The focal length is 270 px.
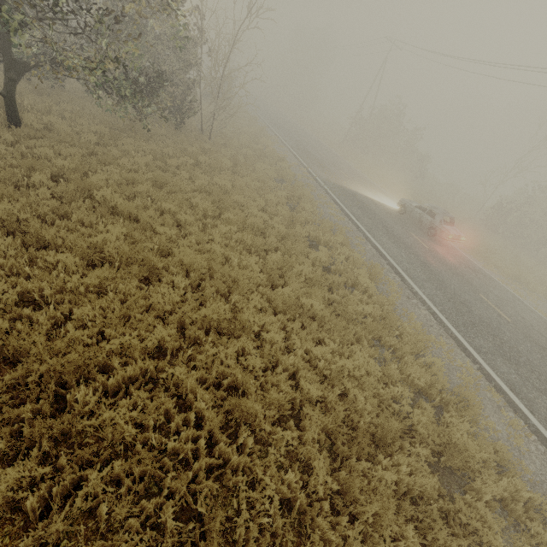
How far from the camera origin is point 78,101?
543 inches

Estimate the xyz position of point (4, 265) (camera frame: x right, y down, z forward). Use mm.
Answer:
(-5164, -156, 5254)

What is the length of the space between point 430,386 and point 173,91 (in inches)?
698

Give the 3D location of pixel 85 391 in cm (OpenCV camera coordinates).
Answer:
(-278, 175, 404)

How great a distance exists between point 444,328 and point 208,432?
317 inches

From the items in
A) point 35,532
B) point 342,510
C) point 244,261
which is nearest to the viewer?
point 35,532

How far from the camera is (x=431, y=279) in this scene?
11273 mm

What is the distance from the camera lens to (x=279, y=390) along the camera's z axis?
5.27m

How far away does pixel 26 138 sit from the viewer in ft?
30.6

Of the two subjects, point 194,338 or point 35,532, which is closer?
point 35,532

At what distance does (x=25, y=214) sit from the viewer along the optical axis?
6.23 metres

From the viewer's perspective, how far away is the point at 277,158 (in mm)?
18172

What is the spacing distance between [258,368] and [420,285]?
808cm

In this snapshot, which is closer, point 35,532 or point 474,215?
point 35,532

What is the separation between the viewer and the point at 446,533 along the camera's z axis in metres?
4.39

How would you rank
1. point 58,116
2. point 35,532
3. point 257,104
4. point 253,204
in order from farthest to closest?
point 257,104
point 58,116
point 253,204
point 35,532

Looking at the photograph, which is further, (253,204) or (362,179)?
(362,179)

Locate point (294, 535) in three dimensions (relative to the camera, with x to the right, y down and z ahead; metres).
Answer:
(0.29, 3.61, 3.77)

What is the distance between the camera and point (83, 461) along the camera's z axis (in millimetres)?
3605

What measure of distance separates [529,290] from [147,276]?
1930cm

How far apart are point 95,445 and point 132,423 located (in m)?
0.47
